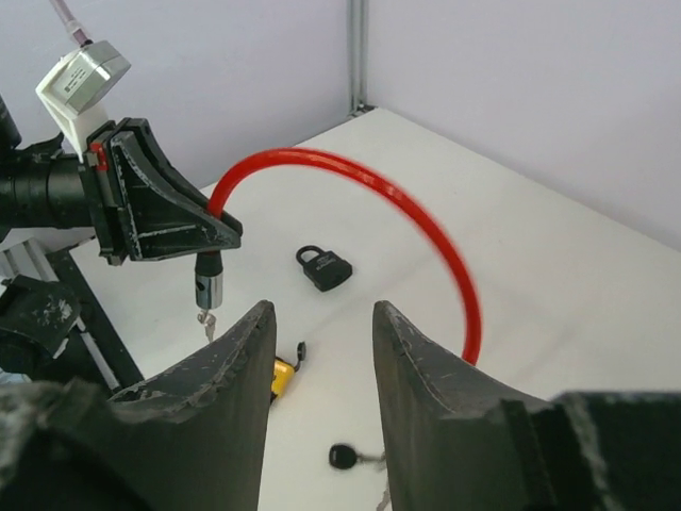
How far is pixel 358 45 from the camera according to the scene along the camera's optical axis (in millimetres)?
977

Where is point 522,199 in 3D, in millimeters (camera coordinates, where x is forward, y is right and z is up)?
(784, 308, 95)

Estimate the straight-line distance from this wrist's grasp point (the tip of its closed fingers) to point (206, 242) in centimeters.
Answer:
23.7

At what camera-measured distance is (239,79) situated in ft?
2.79

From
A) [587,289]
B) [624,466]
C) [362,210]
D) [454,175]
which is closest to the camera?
[624,466]

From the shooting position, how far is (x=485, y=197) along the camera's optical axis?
0.79m

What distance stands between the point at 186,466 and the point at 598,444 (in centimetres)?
4.7

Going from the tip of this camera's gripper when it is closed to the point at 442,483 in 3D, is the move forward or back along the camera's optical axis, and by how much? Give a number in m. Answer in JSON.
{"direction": "back", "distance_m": 0.088}

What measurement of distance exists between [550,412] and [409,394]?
46 millimetres

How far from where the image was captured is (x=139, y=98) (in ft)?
2.44

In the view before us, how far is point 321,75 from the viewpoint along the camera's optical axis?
97.6 cm

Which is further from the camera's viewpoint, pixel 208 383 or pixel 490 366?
pixel 490 366

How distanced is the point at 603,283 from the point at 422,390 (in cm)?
67.1

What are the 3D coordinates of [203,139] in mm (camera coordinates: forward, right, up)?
(866, -262, 221)

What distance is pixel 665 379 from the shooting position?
21.30 inches

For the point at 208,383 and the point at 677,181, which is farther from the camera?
the point at 677,181

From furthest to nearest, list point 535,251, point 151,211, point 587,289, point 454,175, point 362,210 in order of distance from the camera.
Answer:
point 454,175, point 362,210, point 535,251, point 587,289, point 151,211

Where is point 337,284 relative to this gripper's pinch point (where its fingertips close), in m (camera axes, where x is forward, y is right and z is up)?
(0.503, 0.001, -0.023)

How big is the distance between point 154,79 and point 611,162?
0.74m

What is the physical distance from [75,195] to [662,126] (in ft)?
2.36

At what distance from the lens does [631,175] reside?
27.54 inches

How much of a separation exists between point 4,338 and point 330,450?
350 millimetres

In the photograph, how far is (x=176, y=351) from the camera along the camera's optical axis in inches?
22.84

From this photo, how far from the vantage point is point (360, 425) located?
50.8cm

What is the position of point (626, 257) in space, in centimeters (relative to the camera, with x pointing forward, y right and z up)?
(68.4, 42.0, -0.2)

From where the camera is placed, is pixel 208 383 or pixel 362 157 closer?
pixel 208 383

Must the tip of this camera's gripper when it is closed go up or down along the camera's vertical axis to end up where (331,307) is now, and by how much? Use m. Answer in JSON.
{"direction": "down", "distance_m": 0.052}
